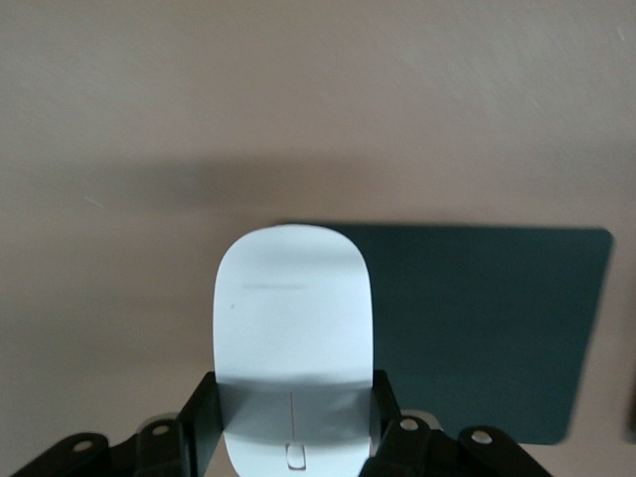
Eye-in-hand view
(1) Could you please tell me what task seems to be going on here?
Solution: A gripper seems to be picking up or placing a computer mouse.
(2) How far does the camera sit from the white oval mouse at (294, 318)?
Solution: around 14.8 cm
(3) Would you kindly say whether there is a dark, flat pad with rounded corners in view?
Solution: Yes, a dark, flat pad with rounded corners is in view.
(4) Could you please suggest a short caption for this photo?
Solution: White mouse between black gripper fingers
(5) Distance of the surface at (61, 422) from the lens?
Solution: around 31.2 cm
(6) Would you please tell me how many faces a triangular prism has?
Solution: Five faces
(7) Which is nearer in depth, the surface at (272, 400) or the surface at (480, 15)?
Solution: the surface at (272, 400)
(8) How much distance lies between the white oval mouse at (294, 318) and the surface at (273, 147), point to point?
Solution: around 12.0 cm
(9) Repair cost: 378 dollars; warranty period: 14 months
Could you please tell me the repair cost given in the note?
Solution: 378 dollars
